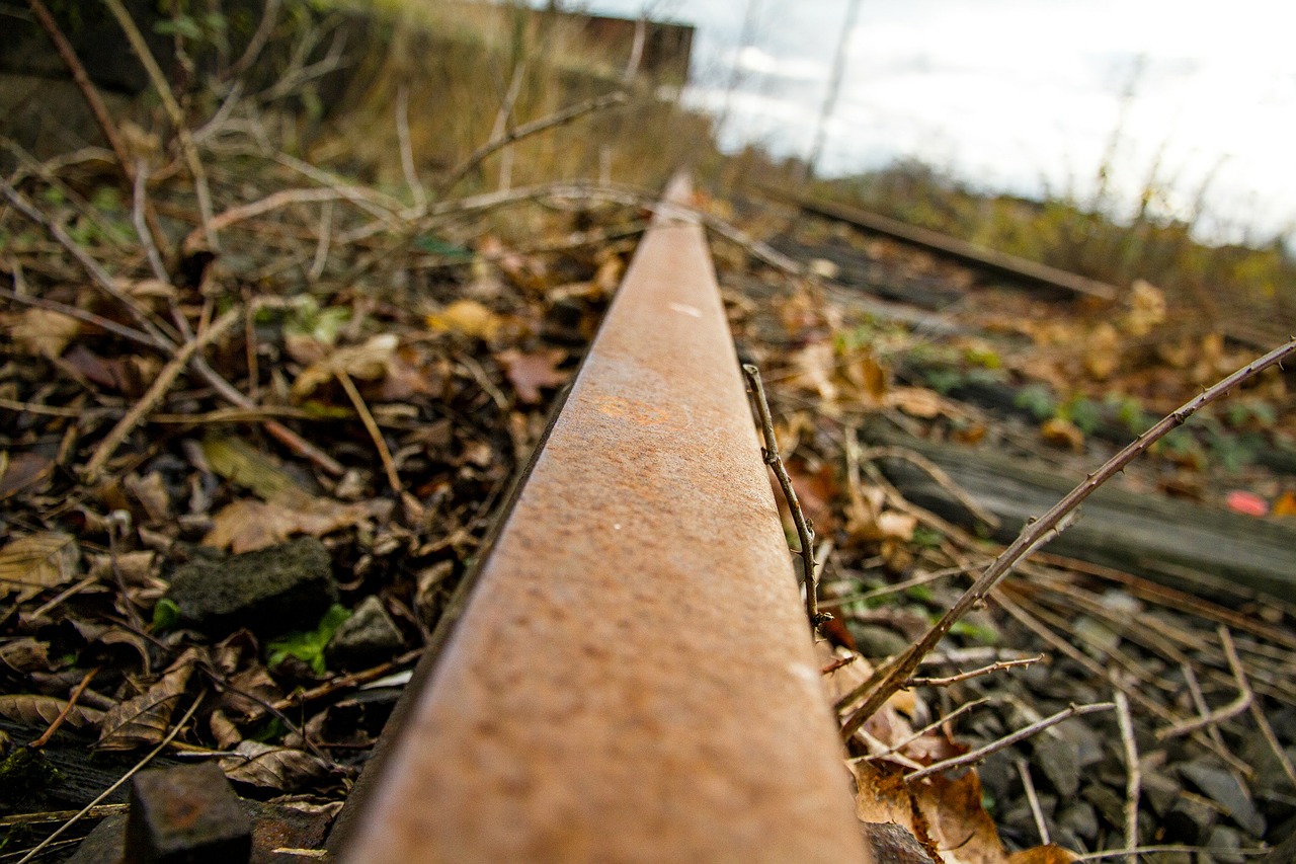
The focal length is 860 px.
I want to know how far the gray stone at <258, 590> is from the camera. I need it in cm. Digits only.

36.9

The dry leaf at <286, 521> is how far from the camera, in cm? Digits only.

43.7

What's the physical length of the dry leaf at <286, 521>, in cm? Digits only.

9.8

Range to the bare twig at <790, 495>, in cm? Digits only.

27.1

